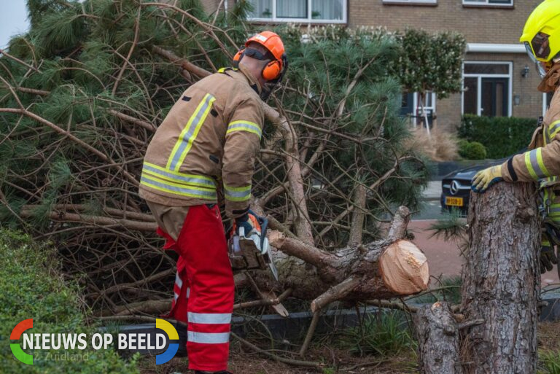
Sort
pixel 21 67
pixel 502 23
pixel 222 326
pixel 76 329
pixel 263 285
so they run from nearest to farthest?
pixel 76 329 → pixel 222 326 → pixel 263 285 → pixel 21 67 → pixel 502 23

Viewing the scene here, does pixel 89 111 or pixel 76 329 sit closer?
pixel 76 329

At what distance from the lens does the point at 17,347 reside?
2.68 meters

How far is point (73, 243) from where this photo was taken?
5.06m

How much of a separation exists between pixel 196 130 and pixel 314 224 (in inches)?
70.0

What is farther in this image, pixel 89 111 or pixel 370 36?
pixel 370 36

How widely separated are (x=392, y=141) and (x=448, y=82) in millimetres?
13032

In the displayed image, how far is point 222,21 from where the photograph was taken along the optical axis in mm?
6086

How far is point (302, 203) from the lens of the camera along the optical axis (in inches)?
203

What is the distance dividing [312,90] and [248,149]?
2.28 meters

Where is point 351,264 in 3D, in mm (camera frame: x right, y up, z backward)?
(424, -461, -4258)

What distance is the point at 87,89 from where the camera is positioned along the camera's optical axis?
17.2 feet

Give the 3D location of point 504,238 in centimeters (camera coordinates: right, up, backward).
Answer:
(114, -26, -361)

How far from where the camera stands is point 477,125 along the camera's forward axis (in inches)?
782

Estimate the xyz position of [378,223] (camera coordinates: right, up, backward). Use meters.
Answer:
(0.79, -0.29, -5.74)

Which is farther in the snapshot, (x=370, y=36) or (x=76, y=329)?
(x=370, y=36)

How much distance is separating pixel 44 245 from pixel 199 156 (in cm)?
130

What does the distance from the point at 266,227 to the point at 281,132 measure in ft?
4.88

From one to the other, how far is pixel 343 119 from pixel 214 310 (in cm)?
233

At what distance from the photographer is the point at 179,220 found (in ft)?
12.8

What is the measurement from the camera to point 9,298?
3.21m

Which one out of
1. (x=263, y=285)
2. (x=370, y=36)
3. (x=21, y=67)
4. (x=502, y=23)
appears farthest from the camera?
(x=502, y=23)

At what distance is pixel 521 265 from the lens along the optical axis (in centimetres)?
362
